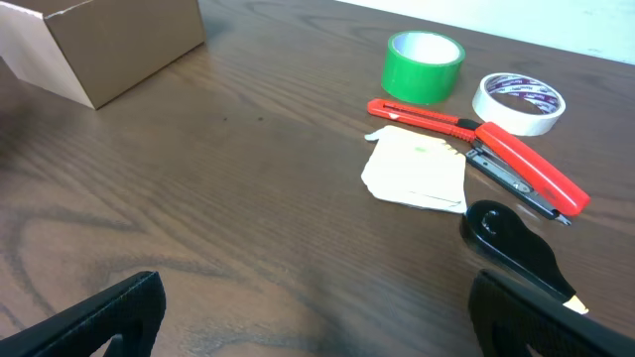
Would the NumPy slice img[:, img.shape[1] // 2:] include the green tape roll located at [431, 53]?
Yes
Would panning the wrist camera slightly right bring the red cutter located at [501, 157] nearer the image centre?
Yes
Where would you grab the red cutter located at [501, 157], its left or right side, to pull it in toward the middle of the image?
Left
